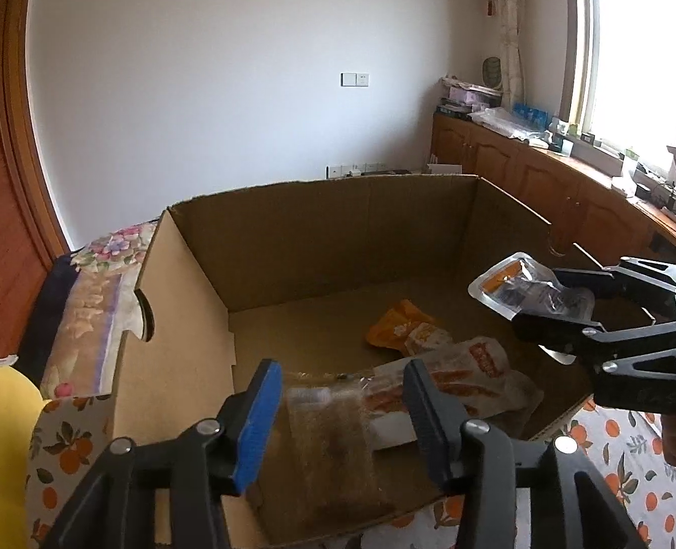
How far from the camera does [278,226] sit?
259mm

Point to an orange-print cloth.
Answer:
(649,503)

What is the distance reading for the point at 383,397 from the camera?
197 mm

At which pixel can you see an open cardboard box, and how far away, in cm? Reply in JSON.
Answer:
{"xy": [326, 226], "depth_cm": 27.3}

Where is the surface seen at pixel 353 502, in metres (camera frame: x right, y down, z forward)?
(0.009, 0.142, 0.155)

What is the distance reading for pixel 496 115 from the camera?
1.459 meters

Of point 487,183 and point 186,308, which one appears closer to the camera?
point 186,308

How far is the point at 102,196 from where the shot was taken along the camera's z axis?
1420 millimetres

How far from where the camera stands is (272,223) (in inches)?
10.07

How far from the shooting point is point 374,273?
1.057ft

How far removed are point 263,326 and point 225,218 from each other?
10.7cm

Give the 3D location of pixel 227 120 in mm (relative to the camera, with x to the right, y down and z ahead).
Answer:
(-611, -859, 1490)

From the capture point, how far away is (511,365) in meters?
0.242

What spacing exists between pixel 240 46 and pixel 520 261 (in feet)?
5.693

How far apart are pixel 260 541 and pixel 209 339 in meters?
0.149

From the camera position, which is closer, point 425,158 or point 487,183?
point 487,183

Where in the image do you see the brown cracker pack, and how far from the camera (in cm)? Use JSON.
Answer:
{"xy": [331, 453], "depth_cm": 17.5}

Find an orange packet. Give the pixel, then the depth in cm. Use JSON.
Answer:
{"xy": [404, 329], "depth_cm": 26.4}

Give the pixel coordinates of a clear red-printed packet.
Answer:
(457, 382)

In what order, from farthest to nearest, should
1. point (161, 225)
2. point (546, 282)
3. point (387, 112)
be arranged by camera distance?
point (387, 112)
point (161, 225)
point (546, 282)

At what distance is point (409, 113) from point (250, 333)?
1.972m

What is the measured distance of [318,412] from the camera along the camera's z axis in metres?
0.194
